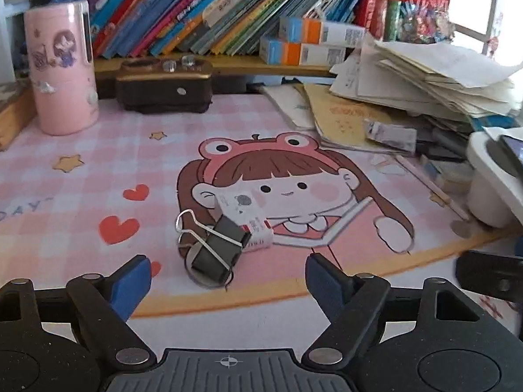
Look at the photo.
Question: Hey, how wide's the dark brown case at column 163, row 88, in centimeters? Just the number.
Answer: 7.2

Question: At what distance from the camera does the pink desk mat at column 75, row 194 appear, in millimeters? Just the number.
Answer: 282

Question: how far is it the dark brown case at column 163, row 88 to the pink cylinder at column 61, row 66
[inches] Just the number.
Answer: 5.3

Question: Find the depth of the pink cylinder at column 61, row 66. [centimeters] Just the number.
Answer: 32.6

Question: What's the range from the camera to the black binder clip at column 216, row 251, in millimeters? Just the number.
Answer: 214

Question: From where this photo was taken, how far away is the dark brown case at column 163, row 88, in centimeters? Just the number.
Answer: 40.8

